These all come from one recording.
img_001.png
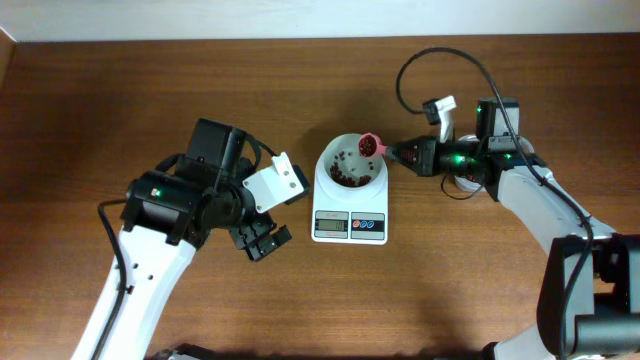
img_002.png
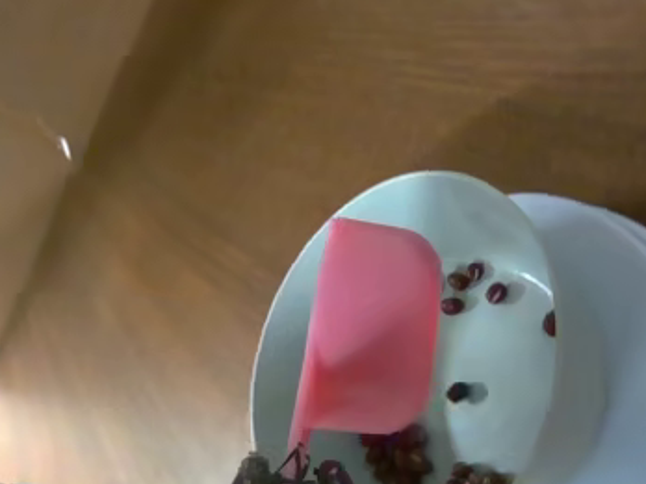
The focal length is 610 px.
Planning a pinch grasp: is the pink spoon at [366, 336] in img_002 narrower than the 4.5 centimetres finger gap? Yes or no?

yes

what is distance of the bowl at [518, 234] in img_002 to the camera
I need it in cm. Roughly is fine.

around 16 centimetres

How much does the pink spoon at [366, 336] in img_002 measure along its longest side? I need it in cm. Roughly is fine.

around 4 centimetres

